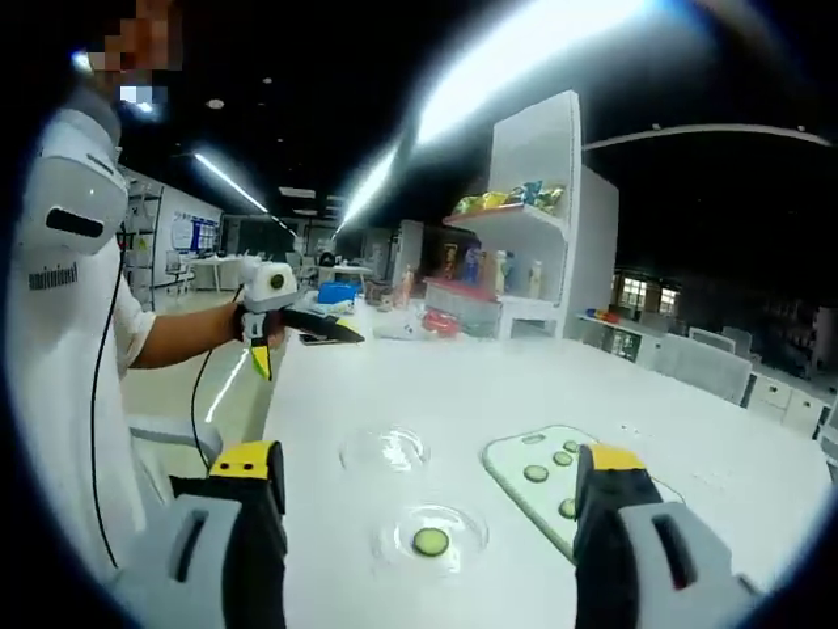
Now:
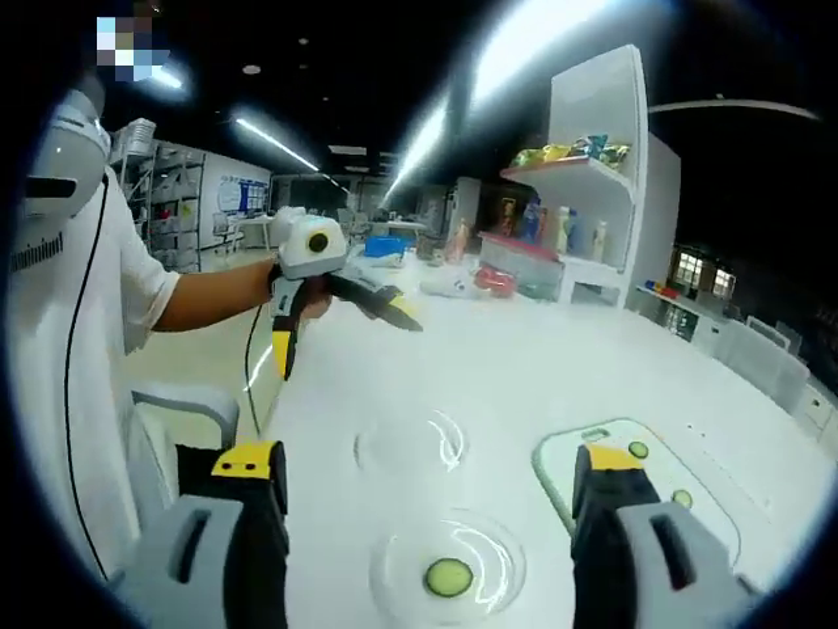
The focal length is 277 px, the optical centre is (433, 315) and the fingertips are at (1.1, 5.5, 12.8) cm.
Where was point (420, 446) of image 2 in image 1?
[391, 451]
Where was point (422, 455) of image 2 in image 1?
[394, 457]
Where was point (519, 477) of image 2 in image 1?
[473, 471]
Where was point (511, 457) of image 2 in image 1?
[465, 457]
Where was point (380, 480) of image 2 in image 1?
[363, 479]
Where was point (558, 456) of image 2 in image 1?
[504, 456]
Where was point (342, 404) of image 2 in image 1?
[321, 422]
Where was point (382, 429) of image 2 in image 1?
[359, 440]
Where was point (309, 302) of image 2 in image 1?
[271, 332]
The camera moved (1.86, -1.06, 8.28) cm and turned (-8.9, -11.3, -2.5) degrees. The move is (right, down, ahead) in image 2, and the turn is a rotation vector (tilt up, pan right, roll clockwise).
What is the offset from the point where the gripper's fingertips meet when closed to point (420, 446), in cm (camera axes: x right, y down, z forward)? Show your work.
In image 1: (391, 451)
Lens distortion: too large to triangulate
Depth by eye ≈ 25.4 cm
Right of the camera ≈ -1.3 cm
Down from the camera ≈ 13.0 cm
Offset = (right, down, depth) - fingertips = (-1.3, 13.0, 25.4) - (1.1, 5.5, 12.8) = (-2.4, 7.5, 12.6) cm
Between the fingers? no
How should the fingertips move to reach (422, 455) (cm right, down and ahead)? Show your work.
In image 1: (394, 457)
Lens distortion: too large to triangulate
Depth by eye ≈ 24.1 cm
Right of the camera ≈ -1.1 cm
Down from the camera ≈ 13.3 cm
Offset = (right, down, depth) - fingertips = (-1.1, 13.3, 24.1) - (1.1, 5.5, 12.8) = (-2.2, 7.8, 11.3) cm
Between the fingers? no
